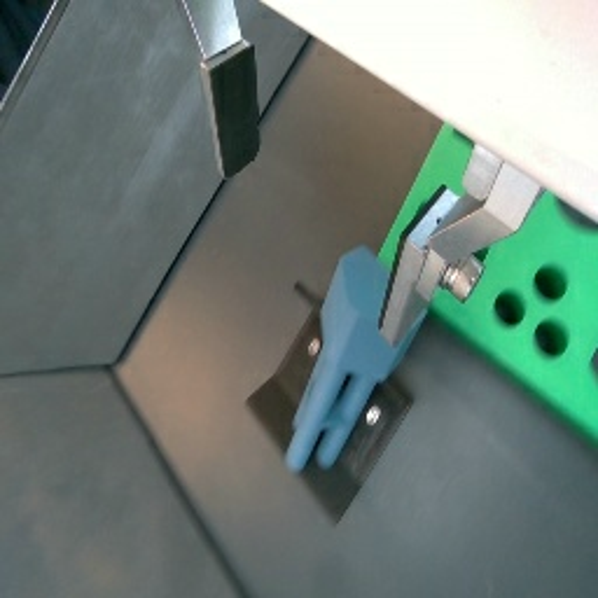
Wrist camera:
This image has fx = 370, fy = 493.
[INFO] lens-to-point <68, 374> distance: 0.450 meters.
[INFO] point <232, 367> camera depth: 0.409 meters.
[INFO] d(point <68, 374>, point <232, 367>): 0.215 meters.
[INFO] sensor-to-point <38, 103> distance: 0.380 meters.
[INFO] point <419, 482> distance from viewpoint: 0.329 meters.
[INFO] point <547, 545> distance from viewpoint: 0.292 meters.
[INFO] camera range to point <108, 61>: 0.386 meters.
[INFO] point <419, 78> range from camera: 0.080 meters.
